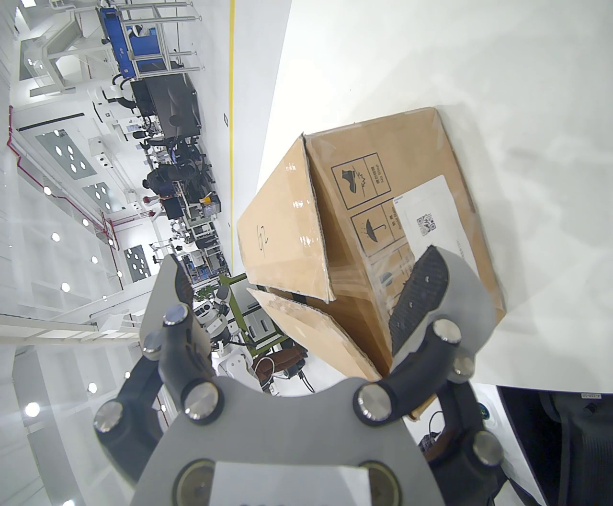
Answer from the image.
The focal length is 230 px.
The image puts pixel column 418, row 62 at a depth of 21.5cm.
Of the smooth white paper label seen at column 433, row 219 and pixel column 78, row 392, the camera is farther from pixel column 78, row 392.
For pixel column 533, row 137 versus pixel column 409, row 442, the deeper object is pixel column 533, row 137.
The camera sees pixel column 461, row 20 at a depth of 16.9cm.
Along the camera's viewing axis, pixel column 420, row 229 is 18.2cm out.
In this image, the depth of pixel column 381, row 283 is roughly 16.3cm.
